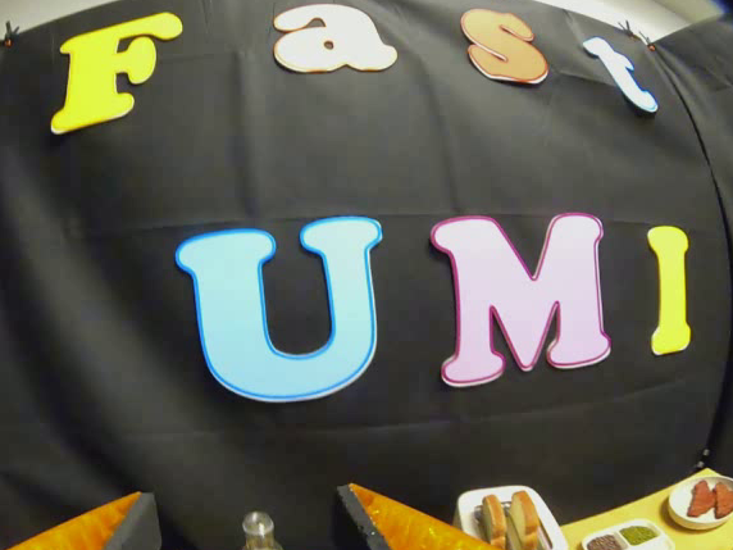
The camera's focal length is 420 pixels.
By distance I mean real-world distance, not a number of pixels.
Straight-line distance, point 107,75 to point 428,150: 665 mm.
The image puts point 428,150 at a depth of 679 mm.
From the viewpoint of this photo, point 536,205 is 681 mm away.
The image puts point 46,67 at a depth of 637 mm.
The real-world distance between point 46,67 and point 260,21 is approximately 523 mm.
